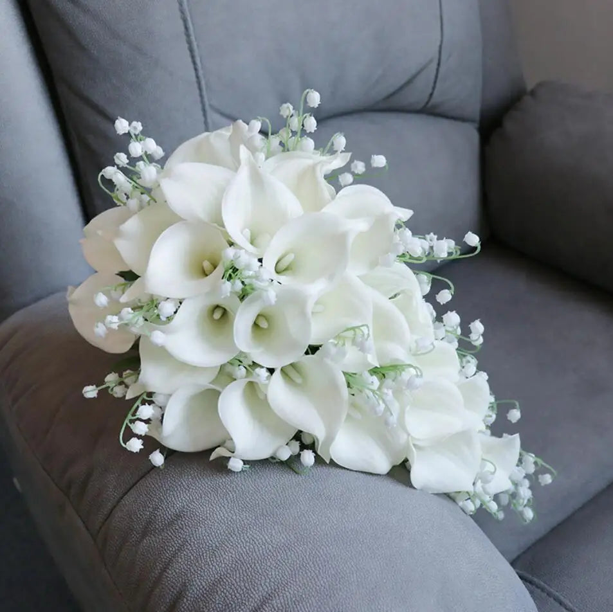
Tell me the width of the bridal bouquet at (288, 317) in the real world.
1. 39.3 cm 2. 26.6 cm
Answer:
2
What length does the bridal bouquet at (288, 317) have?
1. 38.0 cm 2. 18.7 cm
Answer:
1
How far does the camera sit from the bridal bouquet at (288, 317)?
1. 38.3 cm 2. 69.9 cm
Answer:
2
